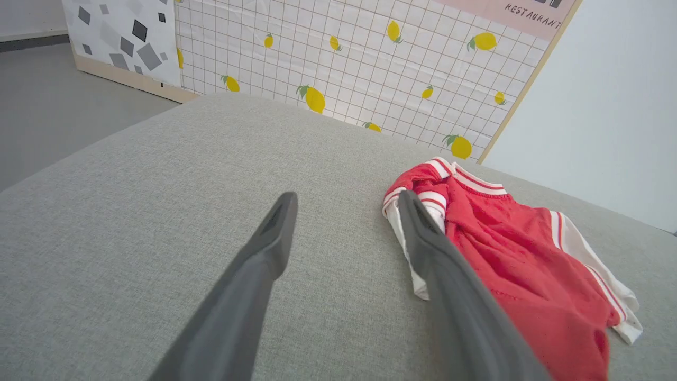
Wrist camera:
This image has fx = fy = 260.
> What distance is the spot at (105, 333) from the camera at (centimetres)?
I'd say 15.3 cm.
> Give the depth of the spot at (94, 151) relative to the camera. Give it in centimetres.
Somewhere near 28.2 cm.
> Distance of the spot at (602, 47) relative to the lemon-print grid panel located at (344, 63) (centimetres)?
Close to 91.1 cm.
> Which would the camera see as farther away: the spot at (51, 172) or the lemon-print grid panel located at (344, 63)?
Looks like the lemon-print grid panel located at (344, 63).
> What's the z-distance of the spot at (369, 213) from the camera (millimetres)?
277 mm from the camera.
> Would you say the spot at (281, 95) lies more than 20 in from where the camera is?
yes
